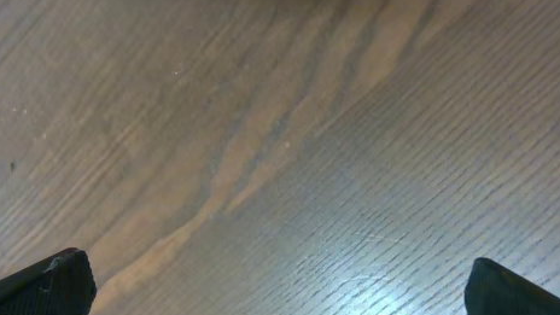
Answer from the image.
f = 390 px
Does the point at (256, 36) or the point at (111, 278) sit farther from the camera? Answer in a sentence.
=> The point at (111, 278) is further away.
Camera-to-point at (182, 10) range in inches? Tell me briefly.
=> Roughly 10 inches.
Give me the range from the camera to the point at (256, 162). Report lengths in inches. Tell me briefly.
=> 10 inches.
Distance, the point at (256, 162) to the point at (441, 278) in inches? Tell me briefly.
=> Around 5 inches.
